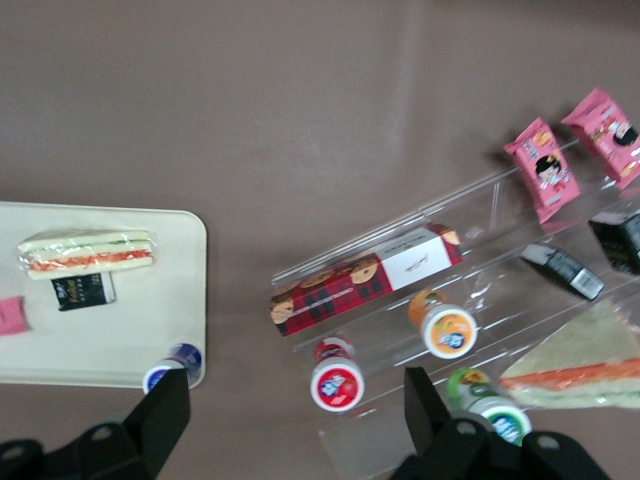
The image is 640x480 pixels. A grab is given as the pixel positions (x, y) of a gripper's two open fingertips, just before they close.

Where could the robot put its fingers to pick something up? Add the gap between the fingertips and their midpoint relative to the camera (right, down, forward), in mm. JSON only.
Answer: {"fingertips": [[416, 347], [467, 299]], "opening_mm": 78, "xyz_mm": [130, 93, 427]}

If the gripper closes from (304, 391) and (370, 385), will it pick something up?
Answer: Yes

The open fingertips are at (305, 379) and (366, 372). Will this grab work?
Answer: Yes

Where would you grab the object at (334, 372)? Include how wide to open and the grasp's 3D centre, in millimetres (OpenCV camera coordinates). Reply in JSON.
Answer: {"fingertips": [[301, 378], [370, 371]], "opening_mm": 77, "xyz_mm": [13, 151, 431]}

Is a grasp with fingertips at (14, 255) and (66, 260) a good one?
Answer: No

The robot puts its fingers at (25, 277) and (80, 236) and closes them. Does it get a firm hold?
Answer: No

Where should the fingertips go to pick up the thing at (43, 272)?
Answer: [[87, 226], [92, 280]]

